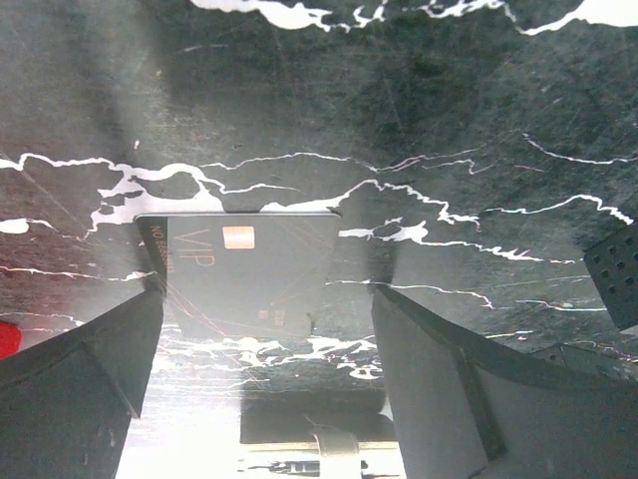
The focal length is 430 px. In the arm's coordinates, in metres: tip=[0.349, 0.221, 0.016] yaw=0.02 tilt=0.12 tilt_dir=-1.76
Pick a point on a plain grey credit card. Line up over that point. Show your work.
Plain grey credit card: at (240, 261)
Where the gripper would land: (266, 294)
Gap right in the picture ~ -0.008 m
Gap up in the picture ~ 0.023 m
Picture right, in the arm's axes = (cos(yaw), sin(yaw)) = (cos(0.02), sin(0.02)) = (1.000, 0.020)
Picture up, in the arm's axes = (-sin(yaw), cos(yaw)) = (-0.020, 1.000)
Move = gap right * picture right + gap up * picture up = -0.008 * (1.000, 0.020) + 0.023 * (-0.020, 1.000) = (-0.008, 0.023) m
New position = tip + move = (0.349, 0.221) + (-0.008, 0.023) = (0.341, 0.244) m
Length of the move = sqrt((-0.008)**2 + 0.023**2) = 0.024 m
Lined up to begin with (within 0.02 m)? 0.024 >= 0.02, so no
